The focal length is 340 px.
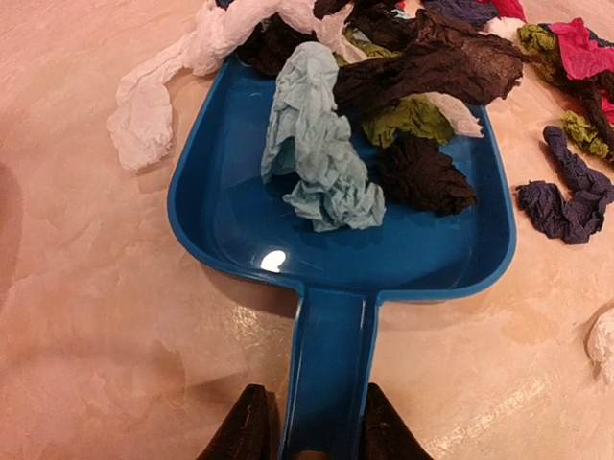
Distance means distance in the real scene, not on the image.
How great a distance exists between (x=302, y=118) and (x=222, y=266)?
0.158 ft

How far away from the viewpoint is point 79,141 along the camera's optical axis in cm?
13.8

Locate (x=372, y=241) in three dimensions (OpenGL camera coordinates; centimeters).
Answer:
(2.3, -0.4, -11.8)

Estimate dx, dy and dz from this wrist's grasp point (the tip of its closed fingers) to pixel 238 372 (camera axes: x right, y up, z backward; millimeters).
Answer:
(-23, 5, -6)

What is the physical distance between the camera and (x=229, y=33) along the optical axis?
0.122 metres

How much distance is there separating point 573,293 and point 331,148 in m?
0.120

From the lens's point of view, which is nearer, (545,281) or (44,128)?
(545,281)

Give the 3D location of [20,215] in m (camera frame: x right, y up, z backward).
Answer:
(-0.136, 0.007, -0.120)

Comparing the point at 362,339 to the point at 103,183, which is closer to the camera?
the point at 362,339

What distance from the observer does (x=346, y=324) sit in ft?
0.300

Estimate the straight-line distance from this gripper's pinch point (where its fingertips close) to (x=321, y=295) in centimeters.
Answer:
3.2

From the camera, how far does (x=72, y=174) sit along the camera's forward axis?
0.130 meters

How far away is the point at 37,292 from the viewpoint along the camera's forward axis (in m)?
0.106

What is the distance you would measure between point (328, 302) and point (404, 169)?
56 mm

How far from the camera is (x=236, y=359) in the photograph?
10.2 centimetres

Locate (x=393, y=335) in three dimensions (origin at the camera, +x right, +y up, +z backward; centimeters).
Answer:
(2.8, -3.5, -10.7)

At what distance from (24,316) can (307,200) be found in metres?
0.124

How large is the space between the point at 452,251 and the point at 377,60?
0.242 feet

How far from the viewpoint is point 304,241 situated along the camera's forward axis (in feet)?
0.384

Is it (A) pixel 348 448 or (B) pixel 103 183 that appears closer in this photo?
(A) pixel 348 448

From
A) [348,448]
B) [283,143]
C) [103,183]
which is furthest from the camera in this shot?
[103,183]

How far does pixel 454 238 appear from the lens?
0.119 metres

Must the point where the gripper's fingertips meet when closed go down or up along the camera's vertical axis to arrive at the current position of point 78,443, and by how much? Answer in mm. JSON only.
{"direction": "down", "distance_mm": 25}

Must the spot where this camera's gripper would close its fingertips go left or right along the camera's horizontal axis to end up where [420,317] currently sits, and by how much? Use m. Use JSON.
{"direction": "right", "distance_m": 0.037}

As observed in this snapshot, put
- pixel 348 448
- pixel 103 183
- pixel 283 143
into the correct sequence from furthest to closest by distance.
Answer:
1. pixel 103 183
2. pixel 283 143
3. pixel 348 448

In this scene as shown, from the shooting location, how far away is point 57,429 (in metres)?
0.085

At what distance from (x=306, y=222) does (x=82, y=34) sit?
22.6cm
